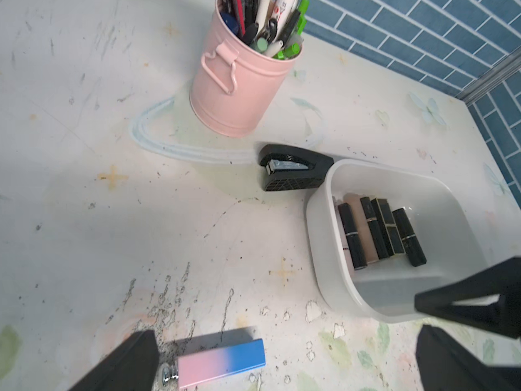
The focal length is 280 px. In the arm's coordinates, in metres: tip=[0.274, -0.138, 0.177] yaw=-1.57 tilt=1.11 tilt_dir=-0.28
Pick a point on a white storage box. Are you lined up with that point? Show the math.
White storage box: at (321, 206)
Going straight down, the gripper lands at: (180, 352)
Gap right in the image ≈ 0.108 m
Gap up in the image ≈ 0.121 m
Image right, in the arm's axes = (cos(yaw), sin(yaw)) = (cos(-1.57), sin(-1.57)) = (0.001, -1.000)
Image up, in the arm's axes = (-sin(yaw), cos(yaw)) = (1.000, 0.001)
Move = gap right * image right + gap up * image up = 0.108 * (0.001, -1.000) + 0.121 * (1.000, 0.001) = (0.121, -0.108) m
Target = tip + move = (0.274, -0.138) + (0.121, -0.108) = (0.395, -0.246) m
Length of the move = sqrt(0.121^2 + (-0.108)^2) = 0.162 m
Lined up (within 0.02 m)? 0.162 >= 0.02, so no
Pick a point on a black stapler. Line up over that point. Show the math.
Black stapler: at (289, 169)
Going straight down, the gripper lands at: (180, 352)
Gap right in the image ≈ 0.085 m
Gap up in the image ≈ 0.173 m
Image right, in the arm's axes = (cos(yaw), sin(yaw)) = (cos(-1.57), sin(-1.57)) = (0.001, -1.000)
Image up, in the arm's axes = (-sin(yaw), cos(yaw)) = (1.000, 0.001)
Move = gap right * image right + gap up * image up = 0.085 * (0.001, -1.000) + 0.173 * (1.000, 0.001) = (0.173, -0.085) m
Target = tip + move = (0.274, -0.138) + (0.173, -0.085) = (0.447, -0.223) m
Length of the move = sqrt(0.173^2 + (-0.085)^2) = 0.193 m
Lined up before the move (within 0.02 m)? 0.193 >= 0.02, so no
